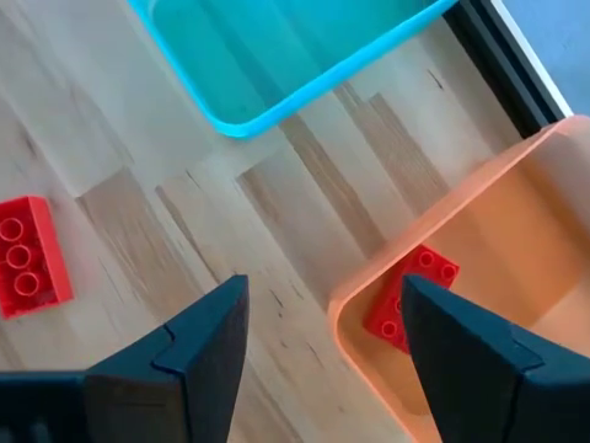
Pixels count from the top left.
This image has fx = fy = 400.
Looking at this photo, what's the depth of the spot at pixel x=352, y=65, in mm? 216mm.
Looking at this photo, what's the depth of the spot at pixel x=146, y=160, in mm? 254mm.
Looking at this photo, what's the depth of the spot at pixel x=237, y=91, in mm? 261mm.
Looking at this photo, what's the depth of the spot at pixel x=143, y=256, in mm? 251mm.
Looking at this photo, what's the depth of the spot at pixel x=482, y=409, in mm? 69mm.
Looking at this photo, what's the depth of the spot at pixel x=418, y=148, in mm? 274mm.
